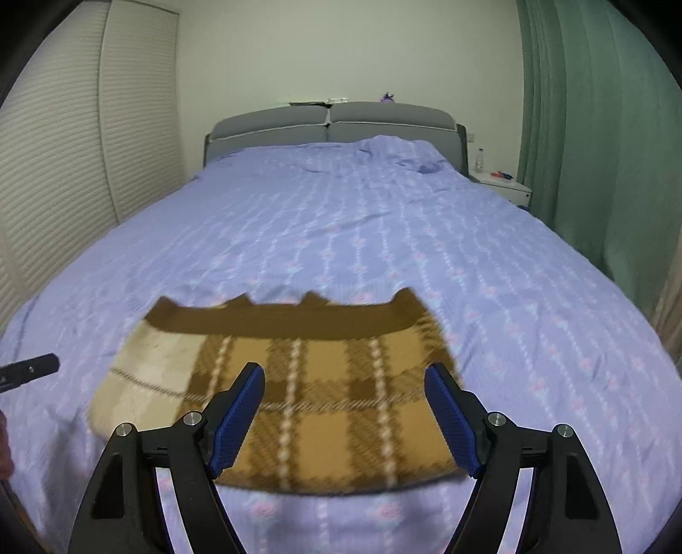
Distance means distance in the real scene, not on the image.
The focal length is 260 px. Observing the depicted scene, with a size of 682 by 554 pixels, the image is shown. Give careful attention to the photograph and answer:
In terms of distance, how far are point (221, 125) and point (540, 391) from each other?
2.180 m

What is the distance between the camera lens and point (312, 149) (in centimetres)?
130.7

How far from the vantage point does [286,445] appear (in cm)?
18.2

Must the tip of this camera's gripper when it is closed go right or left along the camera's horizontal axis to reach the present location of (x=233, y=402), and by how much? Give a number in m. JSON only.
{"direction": "left", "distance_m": 0.041}

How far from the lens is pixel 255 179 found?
1004mm

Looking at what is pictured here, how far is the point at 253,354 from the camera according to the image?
0.257m

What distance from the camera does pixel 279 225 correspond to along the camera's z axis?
0.560m

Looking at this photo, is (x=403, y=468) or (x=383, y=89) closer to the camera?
(x=403, y=468)

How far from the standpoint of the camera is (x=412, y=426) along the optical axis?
18.7cm

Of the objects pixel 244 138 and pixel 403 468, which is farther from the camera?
pixel 244 138

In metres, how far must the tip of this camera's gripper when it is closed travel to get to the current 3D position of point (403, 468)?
0.107

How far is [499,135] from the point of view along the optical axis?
1.538 meters

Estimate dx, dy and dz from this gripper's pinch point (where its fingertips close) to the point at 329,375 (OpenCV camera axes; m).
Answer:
(-0.016, 0.041, 0.113)

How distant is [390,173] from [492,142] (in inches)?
54.96

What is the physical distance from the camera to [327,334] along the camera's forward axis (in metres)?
0.284

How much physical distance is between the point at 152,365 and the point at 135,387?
0.036 m

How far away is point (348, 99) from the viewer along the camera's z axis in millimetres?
1546

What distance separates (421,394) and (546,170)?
6.067 feet

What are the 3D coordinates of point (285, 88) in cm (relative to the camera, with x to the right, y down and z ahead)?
(-44.8, -153.0, 149.4)

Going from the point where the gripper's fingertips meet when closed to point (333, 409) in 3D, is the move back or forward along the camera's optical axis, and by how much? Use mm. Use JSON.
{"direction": "forward", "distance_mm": 81}

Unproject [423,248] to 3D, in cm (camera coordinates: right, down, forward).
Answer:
(14.1, -8.2, 46.1)

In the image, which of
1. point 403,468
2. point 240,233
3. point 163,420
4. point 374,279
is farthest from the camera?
point 240,233

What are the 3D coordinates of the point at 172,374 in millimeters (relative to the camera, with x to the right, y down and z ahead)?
(-186, 87, 230)

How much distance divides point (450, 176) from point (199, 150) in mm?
1996

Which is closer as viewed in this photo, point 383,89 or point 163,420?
point 163,420

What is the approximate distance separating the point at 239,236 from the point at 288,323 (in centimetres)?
31.8

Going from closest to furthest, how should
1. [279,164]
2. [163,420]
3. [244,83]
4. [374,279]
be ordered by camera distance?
[163,420] → [374,279] → [279,164] → [244,83]
